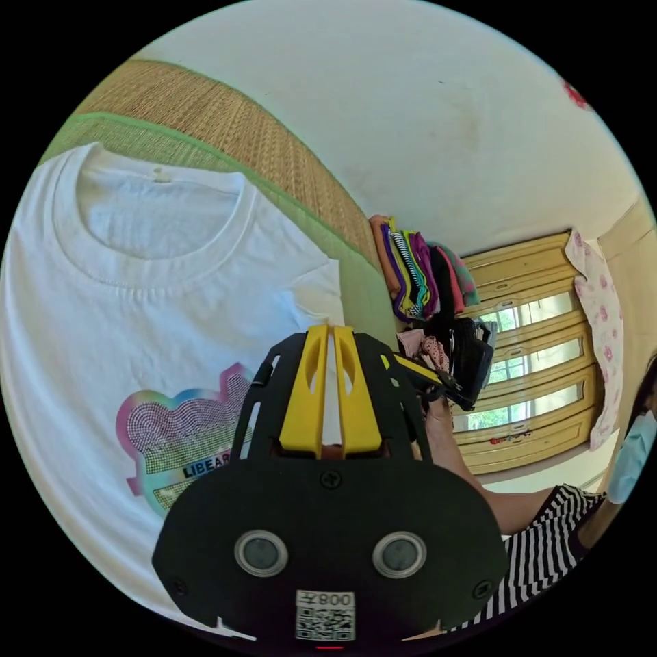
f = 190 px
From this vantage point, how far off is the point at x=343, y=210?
That's 479mm.
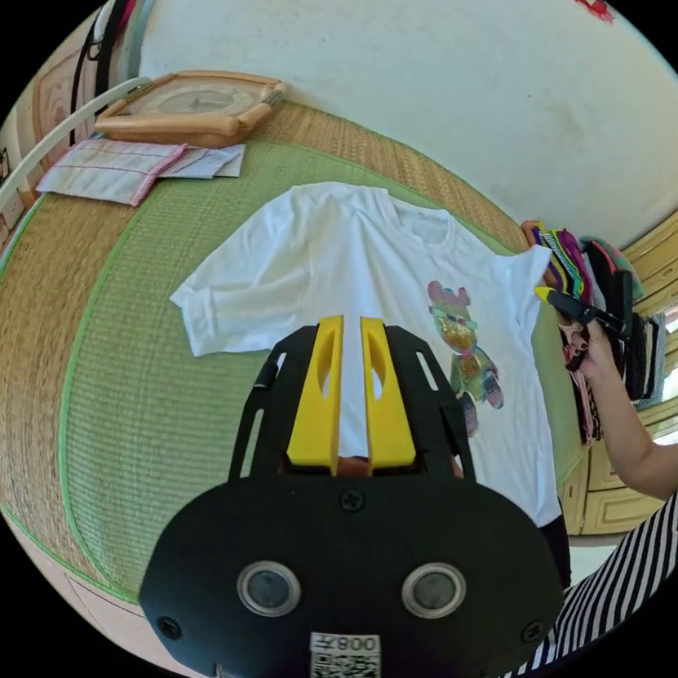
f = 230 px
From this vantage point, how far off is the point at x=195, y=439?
That's 186mm.
